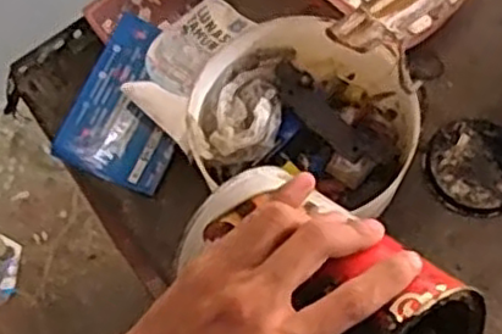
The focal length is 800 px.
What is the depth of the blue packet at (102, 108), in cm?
68.7
